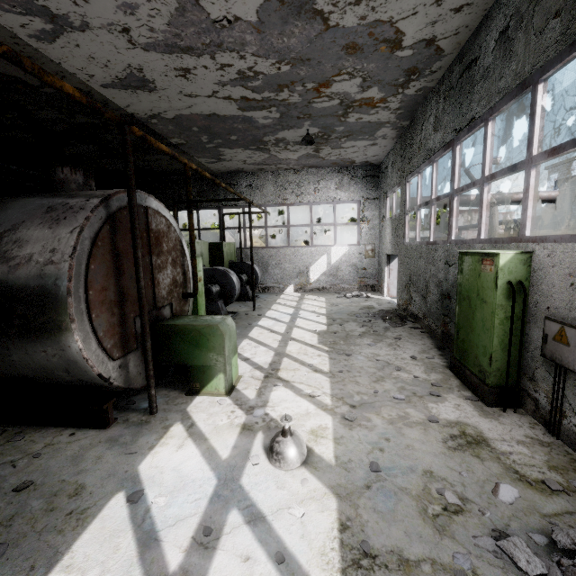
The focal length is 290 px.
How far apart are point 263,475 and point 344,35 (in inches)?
312

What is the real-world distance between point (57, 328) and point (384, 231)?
44.8 feet

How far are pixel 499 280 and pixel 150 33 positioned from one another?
7826mm

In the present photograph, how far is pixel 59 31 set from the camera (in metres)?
5.57

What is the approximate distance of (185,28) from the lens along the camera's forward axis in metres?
5.60

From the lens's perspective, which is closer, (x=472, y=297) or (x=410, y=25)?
(x=472, y=297)

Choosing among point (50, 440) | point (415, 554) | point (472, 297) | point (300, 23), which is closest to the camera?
point (415, 554)

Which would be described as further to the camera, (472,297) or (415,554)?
(472,297)

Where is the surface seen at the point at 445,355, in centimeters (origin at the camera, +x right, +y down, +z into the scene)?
(373, 160, 680)

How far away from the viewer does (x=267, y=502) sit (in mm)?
3021

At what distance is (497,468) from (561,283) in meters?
2.49

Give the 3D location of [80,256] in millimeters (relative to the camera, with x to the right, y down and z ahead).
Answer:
(-2817, -422, 3910)

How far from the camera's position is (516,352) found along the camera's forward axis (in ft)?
14.8

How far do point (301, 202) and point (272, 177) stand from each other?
2144mm

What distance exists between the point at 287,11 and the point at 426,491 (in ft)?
25.3

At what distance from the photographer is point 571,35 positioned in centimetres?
360

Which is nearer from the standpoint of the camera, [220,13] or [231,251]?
[220,13]

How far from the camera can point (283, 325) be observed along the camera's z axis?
32.3 ft

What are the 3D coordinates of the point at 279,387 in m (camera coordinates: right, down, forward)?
(-0.16, 1.90, 5.49)

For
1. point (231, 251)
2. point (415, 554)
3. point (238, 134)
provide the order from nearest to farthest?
1. point (415, 554)
2. point (238, 134)
3. point (231, 251)

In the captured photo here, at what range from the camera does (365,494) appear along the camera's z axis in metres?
3.09

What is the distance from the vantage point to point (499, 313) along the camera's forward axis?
175 inches

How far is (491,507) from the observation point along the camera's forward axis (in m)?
2.90
